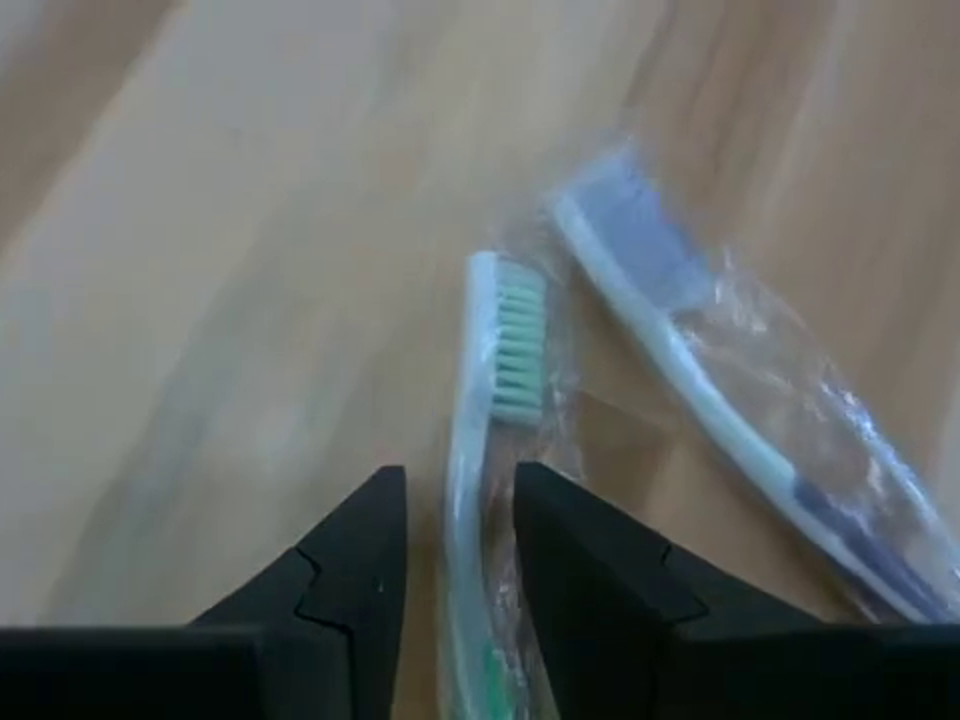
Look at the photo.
1. Making a two-panel strip of the green-bristled brush near (505,343) and the grey-bristled brush near (705,401) arranged as they are in the photo, which panel goes on the right, the grey-bristled brush near (705,401) or the green-bristled brush near (505,343)?
the grey-bristled brush
2. If a pointer landed on the green-bristled brush near (505,343) when it was meant for the grey-bristled brush near (705,401), which direction would correct it, left or right?
right
